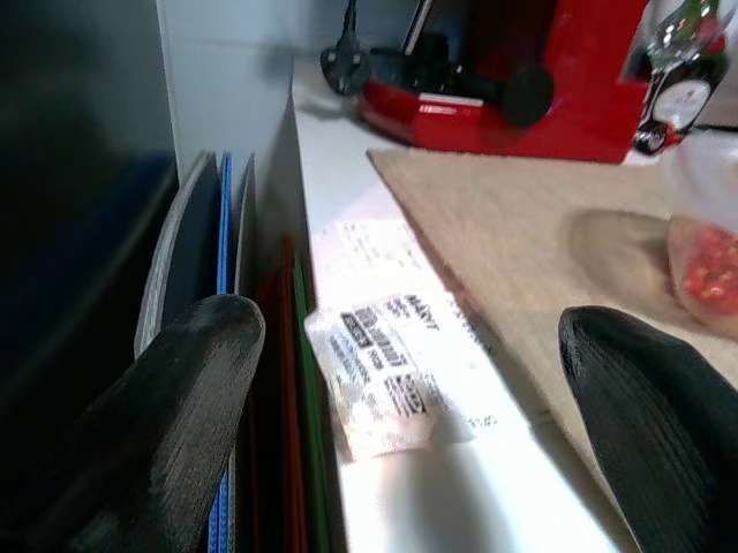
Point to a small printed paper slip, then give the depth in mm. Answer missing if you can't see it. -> x=386, y=369, 166 millimeters
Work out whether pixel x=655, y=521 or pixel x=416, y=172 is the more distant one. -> Looks like pixel x=416, y=172.
